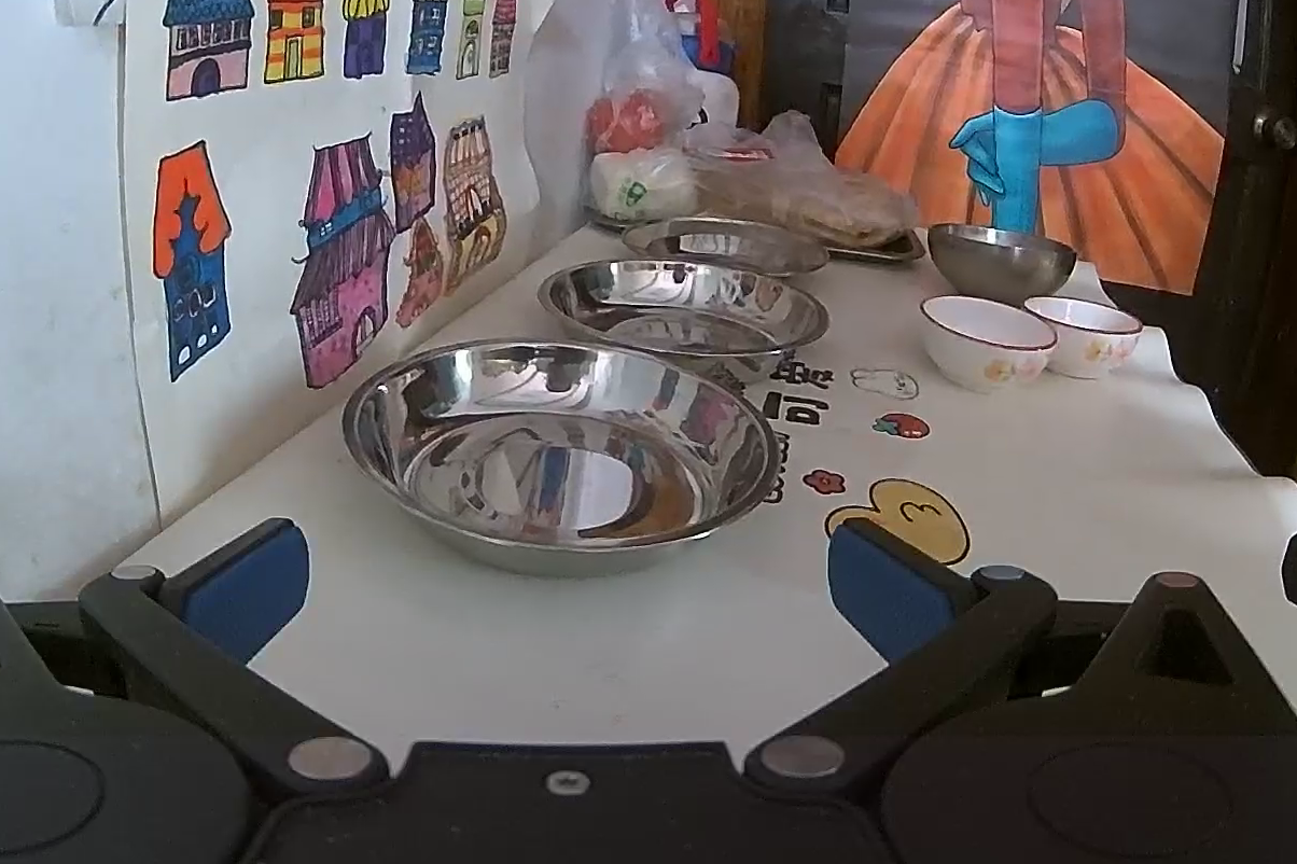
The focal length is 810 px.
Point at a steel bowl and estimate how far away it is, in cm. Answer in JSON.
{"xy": [544, 457], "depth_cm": 31.6}
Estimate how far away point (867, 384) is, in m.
0.432
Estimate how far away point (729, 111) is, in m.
0.777
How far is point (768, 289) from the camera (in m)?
0.491
